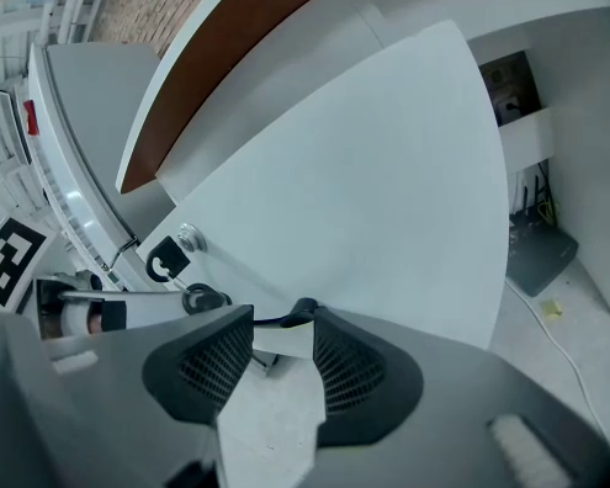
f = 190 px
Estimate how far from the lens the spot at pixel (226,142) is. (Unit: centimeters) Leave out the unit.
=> 15.7
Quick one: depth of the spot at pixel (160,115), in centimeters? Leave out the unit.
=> 10.7
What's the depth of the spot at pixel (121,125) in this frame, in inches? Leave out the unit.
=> 13.0
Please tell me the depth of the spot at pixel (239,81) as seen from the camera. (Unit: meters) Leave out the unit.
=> 0.116
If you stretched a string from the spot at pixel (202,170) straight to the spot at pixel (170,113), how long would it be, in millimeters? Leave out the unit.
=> 77
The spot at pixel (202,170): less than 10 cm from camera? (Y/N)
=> N
